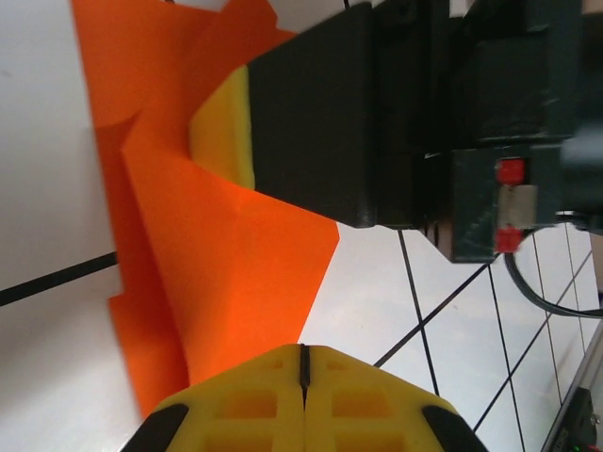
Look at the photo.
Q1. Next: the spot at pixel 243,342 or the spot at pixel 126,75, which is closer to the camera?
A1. The spot at pixel 126,75

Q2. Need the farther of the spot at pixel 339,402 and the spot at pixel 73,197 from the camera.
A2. The spot at pixel 73,197

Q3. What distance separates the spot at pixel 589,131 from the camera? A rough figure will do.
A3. 0.09 m

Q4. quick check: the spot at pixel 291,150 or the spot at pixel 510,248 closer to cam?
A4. The spot at pixel 510,248

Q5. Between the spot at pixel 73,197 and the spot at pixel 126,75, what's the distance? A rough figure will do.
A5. 0.04 m

